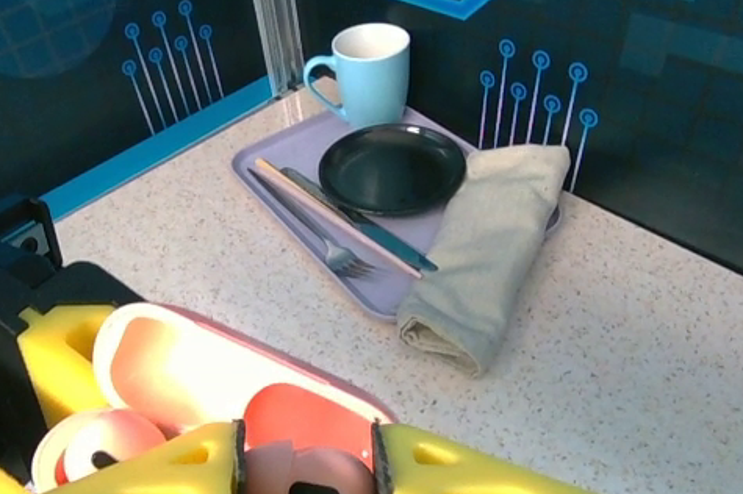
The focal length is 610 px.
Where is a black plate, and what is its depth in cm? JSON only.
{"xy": [391, 166], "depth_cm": 64.3}
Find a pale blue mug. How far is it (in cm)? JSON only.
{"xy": [366, 72], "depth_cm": 64.4}
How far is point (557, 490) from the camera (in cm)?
6.8
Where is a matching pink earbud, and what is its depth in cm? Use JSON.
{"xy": [304, 493], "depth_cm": 8.2}
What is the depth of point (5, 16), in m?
0.616
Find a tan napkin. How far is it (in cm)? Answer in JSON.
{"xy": [488, 239], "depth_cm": 53.2}
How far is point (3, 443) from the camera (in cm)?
14.8
